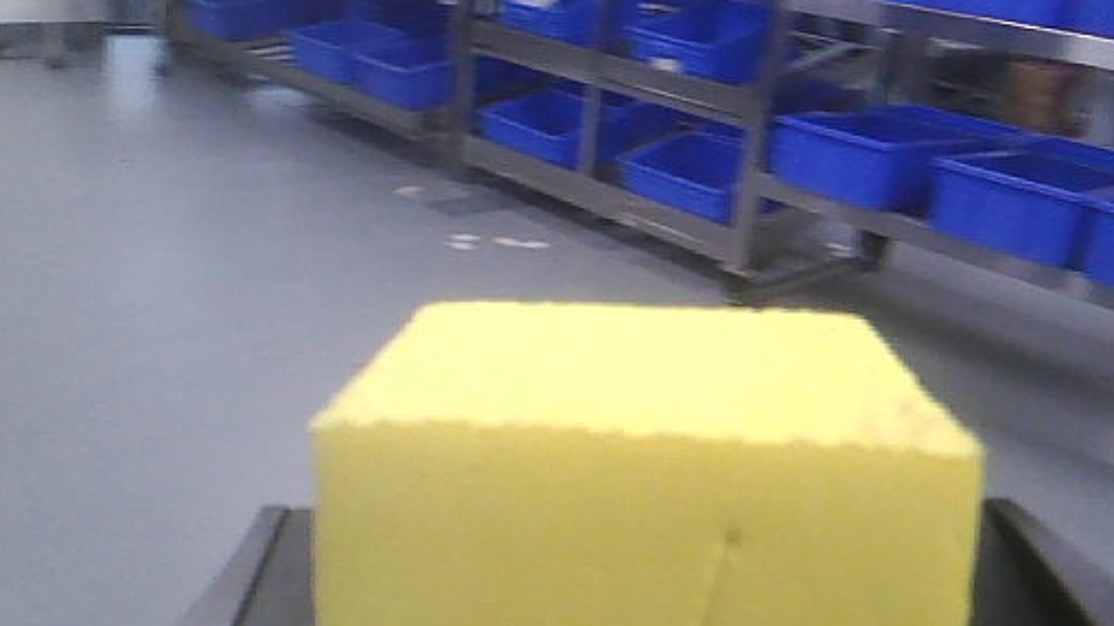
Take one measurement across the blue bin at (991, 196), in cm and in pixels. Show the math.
Actual size ≈ 35.5 cm
Edges: (935, 182), (1090, 221)
Size in the image = √((1090 − 935)² + (221 − 182)²) = 160 px
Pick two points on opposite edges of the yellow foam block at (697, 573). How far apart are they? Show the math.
Actual size ≈ 5.1 cm
Edges: (318, 573), (968, 573)
Size in the image = 968 − 318 = 650 px
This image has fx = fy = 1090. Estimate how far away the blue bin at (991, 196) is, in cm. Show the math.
Distance from the camera = focal length × actual size ÷ size in the image = 1090 × 35.5 ÷ 160 = 241.8 cm
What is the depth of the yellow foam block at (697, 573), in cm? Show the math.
Distance from the camera = focal length × actual size ÷ size in the image = 1090 × 5.1 ÷ 650 = 8.6 cm
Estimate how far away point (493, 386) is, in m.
0.087
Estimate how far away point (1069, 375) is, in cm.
268.9
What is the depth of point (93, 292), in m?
2.669
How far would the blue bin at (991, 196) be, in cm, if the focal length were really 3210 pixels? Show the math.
Distance from the camera = focal length × actual size ÷ size in the image = 3210 × 35.5 ÷ 160 = 712.2 cm
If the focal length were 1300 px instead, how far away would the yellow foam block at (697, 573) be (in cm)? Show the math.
Distance from the camera = focal length × actual size ÷ size in the image = 1300 × 5.1 ÷ 650 = 10.2 cm
